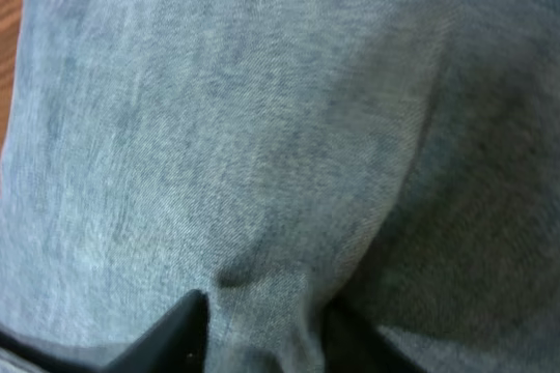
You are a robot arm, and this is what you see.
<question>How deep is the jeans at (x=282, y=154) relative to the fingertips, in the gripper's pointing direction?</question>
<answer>0.5 in</answer>
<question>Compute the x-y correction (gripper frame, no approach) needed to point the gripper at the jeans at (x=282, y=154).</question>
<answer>0.2 in right, then 1.6 in up</answer>
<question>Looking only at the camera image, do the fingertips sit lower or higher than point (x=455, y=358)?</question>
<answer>higher</answer>
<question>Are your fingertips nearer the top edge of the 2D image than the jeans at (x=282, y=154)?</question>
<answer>no</answer>
